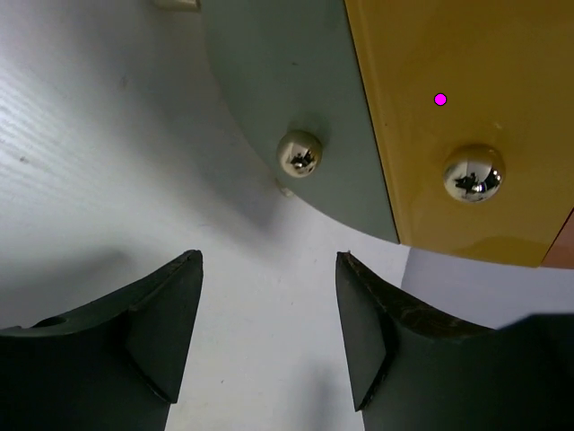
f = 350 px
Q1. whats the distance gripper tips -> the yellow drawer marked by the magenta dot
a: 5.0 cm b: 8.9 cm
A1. b

